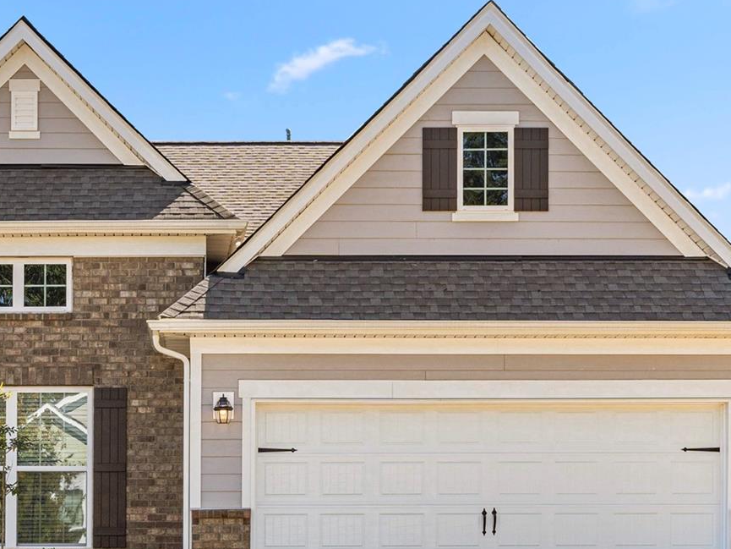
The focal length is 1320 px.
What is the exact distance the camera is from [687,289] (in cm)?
1537

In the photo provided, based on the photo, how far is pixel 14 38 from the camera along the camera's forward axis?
1581 cm

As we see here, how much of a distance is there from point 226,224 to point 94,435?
9.66 ft

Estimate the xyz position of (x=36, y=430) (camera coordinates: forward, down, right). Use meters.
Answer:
(15.34, 1.86, -3.91)

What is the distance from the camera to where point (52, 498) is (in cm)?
1519

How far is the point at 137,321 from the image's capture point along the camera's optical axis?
51.3 feet

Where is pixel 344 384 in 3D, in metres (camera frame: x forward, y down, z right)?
(14.38, 1.19, -0.24)

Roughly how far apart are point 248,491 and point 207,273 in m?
3.52

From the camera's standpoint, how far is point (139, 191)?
15.9m

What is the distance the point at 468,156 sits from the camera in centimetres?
1575

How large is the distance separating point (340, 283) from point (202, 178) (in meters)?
5.20

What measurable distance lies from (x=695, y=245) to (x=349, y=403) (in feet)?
15.3

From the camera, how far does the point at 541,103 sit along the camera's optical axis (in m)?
15.9

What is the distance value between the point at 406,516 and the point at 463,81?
202 inches

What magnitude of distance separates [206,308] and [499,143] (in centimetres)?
413

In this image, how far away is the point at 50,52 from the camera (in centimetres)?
1592

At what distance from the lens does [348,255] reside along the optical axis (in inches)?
608

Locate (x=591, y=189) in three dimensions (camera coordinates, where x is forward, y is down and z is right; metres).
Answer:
(15.98, -1.00, 2.62)
